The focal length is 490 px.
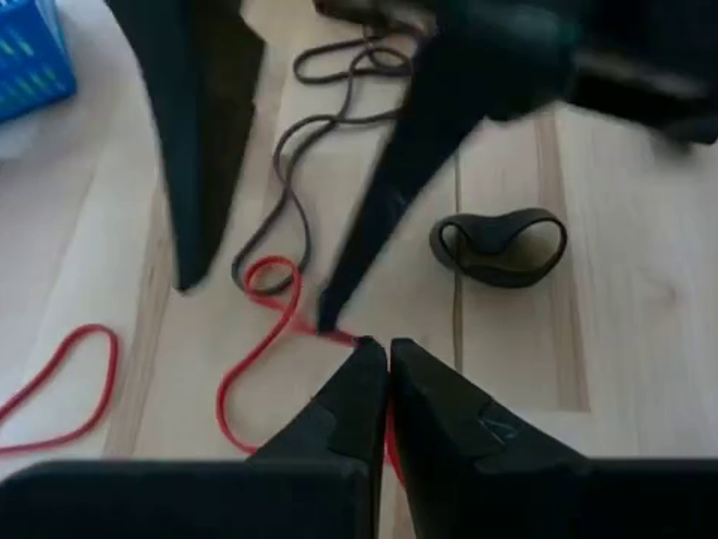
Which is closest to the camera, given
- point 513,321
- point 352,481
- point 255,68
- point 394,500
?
point 352,481

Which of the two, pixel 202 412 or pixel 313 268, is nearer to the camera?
pixel 202 412

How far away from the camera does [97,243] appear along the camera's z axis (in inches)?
8.43

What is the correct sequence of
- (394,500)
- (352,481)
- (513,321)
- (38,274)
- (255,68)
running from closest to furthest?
(352,481) → (255,68) → (394,500) → (513,321) → (38,274)

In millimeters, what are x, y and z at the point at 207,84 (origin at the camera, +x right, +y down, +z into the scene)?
(-34, -42, 108)

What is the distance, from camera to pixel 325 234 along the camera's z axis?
0.679 feet

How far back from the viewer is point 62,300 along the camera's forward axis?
0.203 metres

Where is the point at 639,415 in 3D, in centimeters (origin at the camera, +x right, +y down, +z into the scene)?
(9.5, 5.0, 16.6)

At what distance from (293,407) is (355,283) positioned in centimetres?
7.9

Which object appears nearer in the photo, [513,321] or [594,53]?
[594,53]

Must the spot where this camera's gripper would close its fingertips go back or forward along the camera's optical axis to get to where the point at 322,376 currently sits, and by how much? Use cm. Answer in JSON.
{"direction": "forward", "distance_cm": 7.1}

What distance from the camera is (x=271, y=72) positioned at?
25.2 cm

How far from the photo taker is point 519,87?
90 mm

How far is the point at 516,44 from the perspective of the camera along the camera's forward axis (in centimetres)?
8.5

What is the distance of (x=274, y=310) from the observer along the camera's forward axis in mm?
193

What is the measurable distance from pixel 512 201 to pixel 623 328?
6.6cm

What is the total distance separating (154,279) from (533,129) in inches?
7.10

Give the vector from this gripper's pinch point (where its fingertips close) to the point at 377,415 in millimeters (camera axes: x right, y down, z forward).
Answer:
(-4, 1, -40)

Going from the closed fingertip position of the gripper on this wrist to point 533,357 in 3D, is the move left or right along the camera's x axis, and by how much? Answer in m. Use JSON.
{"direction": "right", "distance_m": 0.057}

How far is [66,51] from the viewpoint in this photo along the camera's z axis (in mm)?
256

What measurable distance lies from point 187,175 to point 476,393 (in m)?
0.080

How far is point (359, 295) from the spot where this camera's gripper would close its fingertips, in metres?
0.085

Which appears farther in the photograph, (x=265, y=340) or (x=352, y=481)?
(x=265, y=340)

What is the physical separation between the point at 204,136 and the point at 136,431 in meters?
0.122

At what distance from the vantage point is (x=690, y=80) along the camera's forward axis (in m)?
0.097

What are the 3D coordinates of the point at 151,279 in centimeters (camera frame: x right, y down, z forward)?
(-8.9, 0.4, 20.4)

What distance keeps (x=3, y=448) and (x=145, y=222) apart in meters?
0.104
